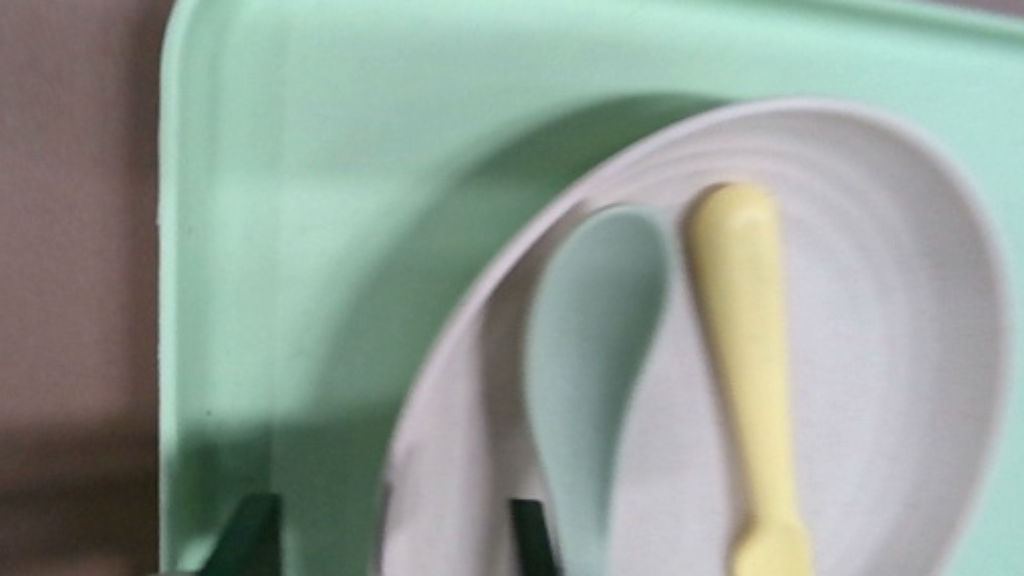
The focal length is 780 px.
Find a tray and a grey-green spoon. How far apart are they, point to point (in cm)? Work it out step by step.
Tray: at (392, 75), depth ~ 15.9 cm
Grey-green spoon: at (603, 284), depth ~ 17.9 cm
Offset in the image plane ~ 6.4 cm
Depth offset = 17.9 - 15.9 = 2.0 cm
Distance = sqrt(offset in the image plane**2 + depth offset**2) = sqrt(6.4**2 + 2.0**2) = 6.7 cm
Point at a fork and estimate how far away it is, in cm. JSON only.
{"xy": [732, 224], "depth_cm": 18.7}
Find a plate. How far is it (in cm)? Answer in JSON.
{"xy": [893, 264], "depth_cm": 21.9}
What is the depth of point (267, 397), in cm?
16.7
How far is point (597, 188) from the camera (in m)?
0.176
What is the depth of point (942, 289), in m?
0.221
